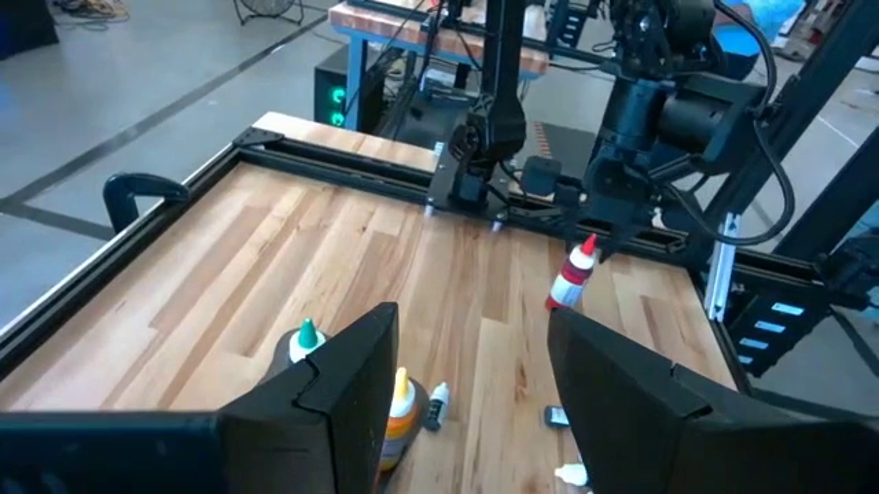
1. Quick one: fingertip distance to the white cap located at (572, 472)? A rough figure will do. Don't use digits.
Thirty-six centimetres
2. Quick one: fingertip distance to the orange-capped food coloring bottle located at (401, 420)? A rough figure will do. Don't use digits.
Twenty-six centimetres
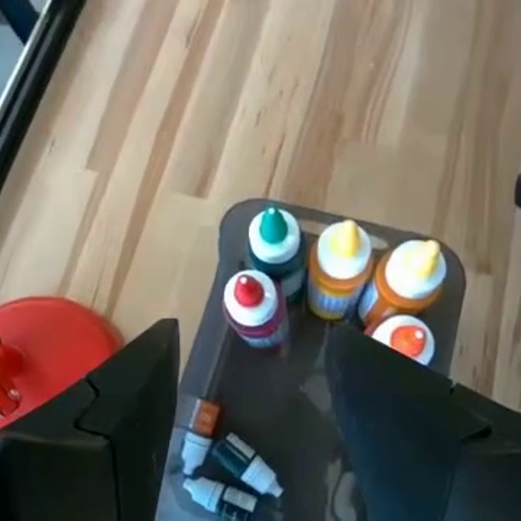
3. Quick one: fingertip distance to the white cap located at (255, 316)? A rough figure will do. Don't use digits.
Thirteen centimetres
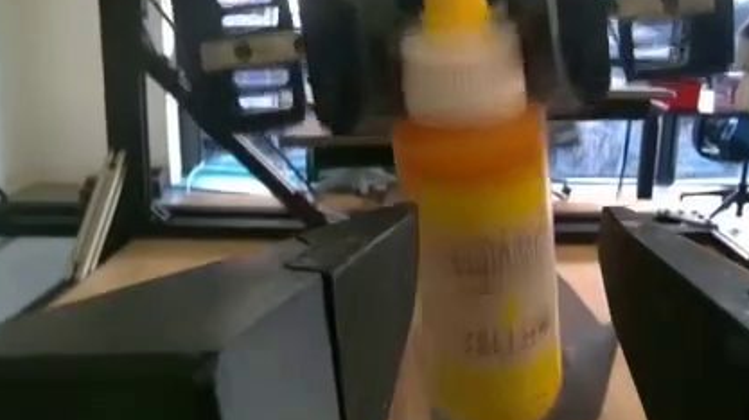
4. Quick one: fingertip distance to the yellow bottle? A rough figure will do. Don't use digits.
Two centimetres
